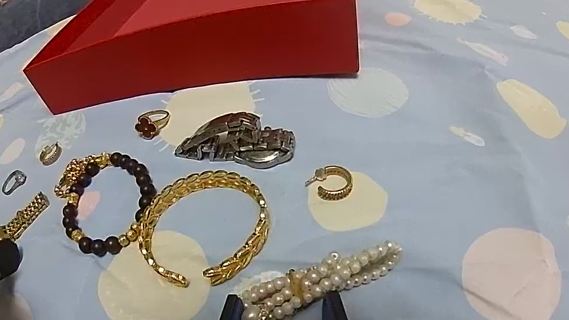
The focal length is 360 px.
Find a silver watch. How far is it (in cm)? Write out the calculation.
Pixel: (239, 143)
Endpoints: (194, 132), (294, 146)
Size in pixels = √((294 − 194)² + (146 − 132)²) = 101 px
Real size ≈ 5.1 cm
Depth = focal length × real size / size in pixels = 360 × 5.1 / 101 = 18.2 cm
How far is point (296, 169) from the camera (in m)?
0.167
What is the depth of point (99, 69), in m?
0.205
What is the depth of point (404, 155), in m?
0.162
